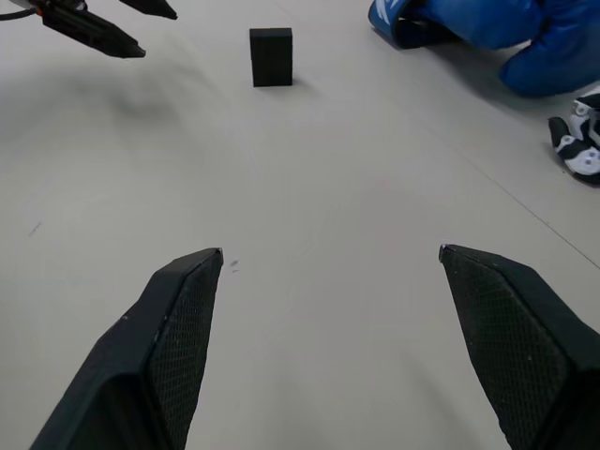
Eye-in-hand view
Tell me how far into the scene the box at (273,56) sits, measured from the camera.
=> approx. 35.9 cm
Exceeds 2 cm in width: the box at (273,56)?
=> yes
